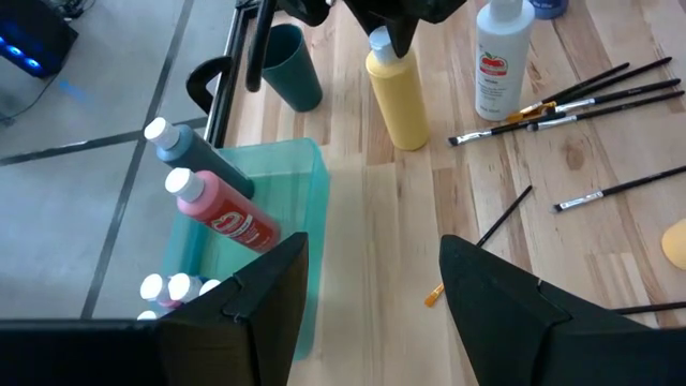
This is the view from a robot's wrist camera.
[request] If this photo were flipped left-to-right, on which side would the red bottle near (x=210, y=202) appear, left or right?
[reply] right
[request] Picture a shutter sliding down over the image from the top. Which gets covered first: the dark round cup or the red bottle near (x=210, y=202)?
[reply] the dark round cup
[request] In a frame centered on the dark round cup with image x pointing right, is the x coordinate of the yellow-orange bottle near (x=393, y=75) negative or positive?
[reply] positive
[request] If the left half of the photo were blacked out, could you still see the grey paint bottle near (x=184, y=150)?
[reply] no
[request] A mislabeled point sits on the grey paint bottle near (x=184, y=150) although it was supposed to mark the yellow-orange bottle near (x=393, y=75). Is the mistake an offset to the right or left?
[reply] left
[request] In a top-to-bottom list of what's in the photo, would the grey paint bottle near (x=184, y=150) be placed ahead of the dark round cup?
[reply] no
